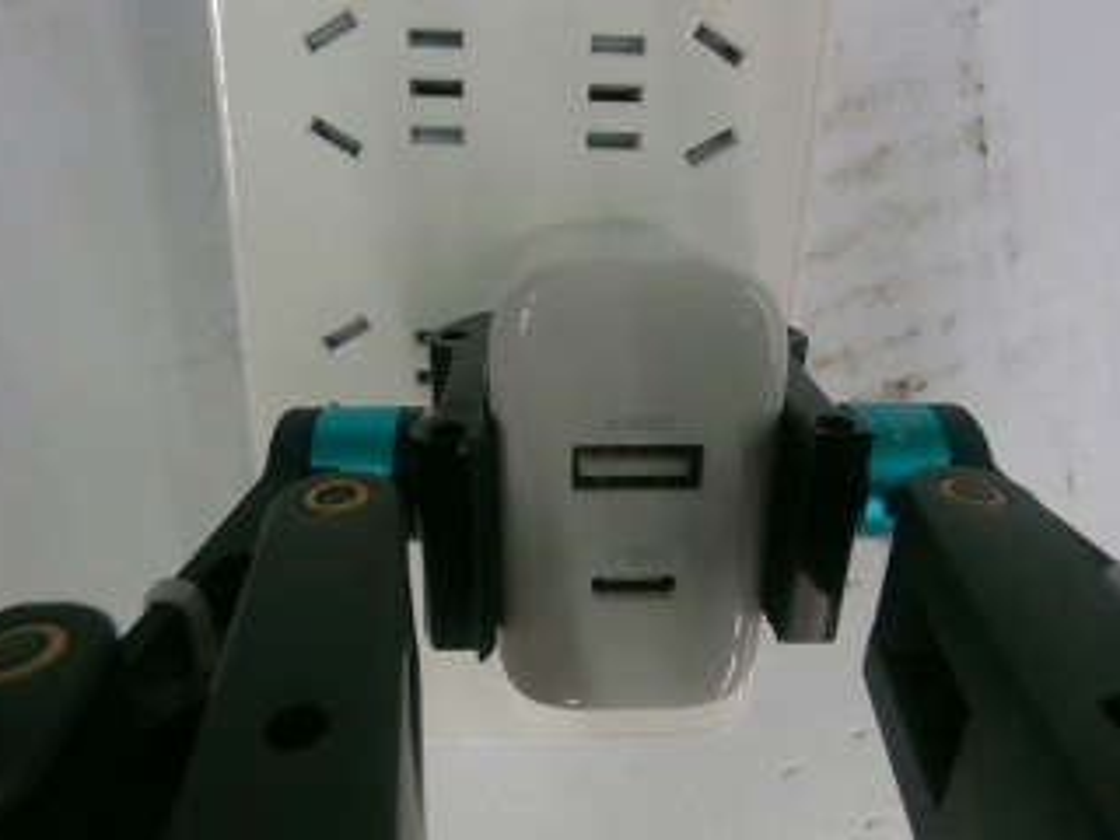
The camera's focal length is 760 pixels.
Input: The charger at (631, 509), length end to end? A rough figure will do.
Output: 4 cm
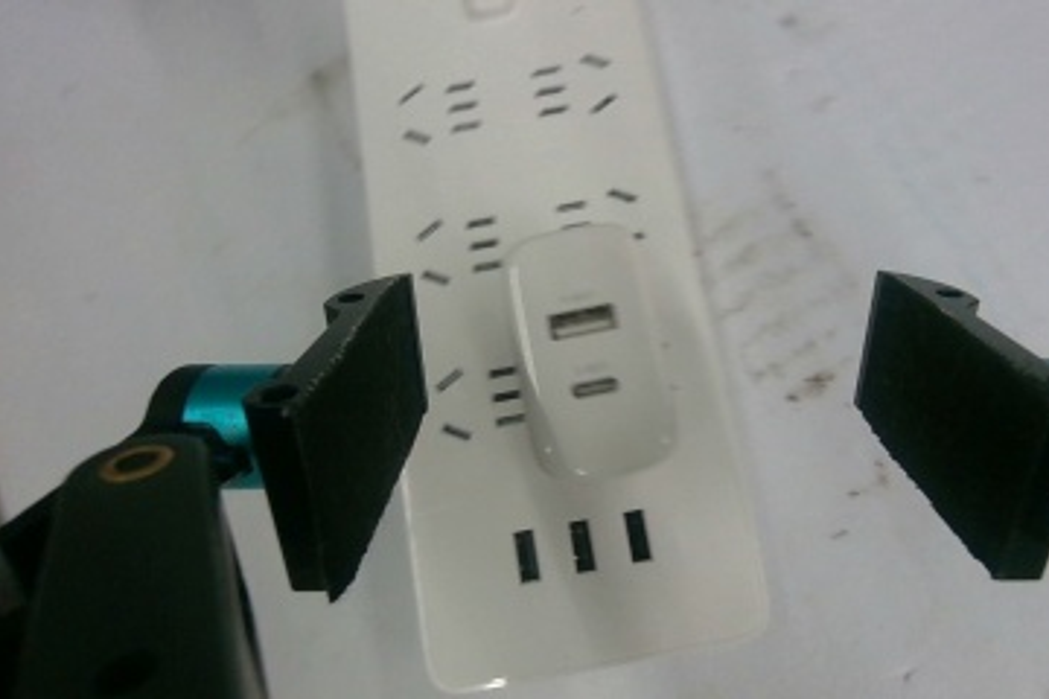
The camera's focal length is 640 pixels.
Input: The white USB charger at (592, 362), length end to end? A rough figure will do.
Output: 7 cm
